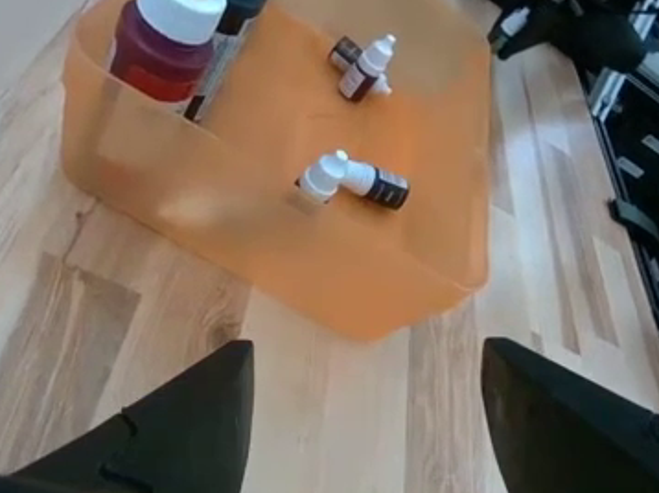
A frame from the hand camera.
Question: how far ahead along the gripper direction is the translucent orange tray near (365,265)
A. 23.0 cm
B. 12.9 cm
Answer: B.

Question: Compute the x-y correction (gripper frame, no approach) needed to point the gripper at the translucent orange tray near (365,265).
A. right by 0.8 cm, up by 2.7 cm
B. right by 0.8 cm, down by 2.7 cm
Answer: B.

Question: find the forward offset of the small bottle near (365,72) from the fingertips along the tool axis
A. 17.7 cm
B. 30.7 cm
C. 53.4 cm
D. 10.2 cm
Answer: B.

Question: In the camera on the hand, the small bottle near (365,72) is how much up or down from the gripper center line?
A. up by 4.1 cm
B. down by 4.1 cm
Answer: A.

